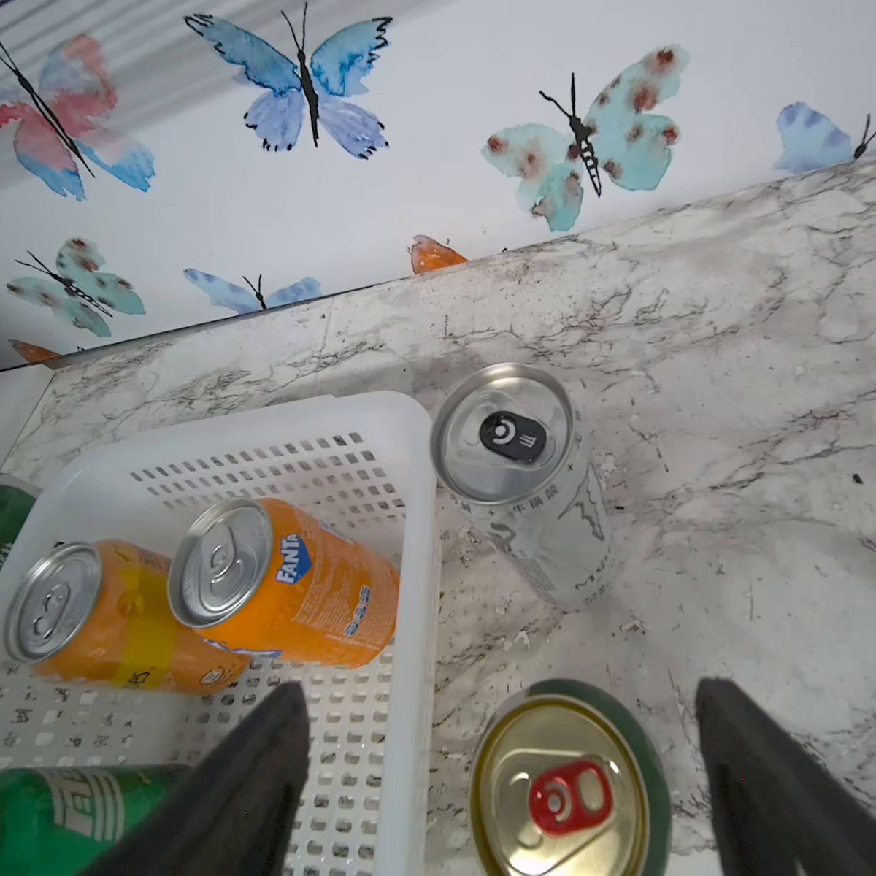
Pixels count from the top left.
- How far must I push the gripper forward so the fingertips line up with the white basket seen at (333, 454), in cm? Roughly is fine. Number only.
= 18
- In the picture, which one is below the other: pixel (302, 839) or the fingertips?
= pixel (302, 839)
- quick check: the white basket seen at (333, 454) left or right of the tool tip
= left
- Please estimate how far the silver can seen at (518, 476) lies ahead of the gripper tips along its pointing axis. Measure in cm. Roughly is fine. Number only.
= 8
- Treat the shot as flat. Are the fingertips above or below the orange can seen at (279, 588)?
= below
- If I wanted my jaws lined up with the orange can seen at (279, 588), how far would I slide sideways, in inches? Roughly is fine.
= 4 to the left
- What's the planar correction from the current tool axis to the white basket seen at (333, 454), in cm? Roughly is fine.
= 9 to the left, 5 down
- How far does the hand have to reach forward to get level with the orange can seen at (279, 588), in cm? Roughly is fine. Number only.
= 10
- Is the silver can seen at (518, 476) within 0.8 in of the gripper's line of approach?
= yes
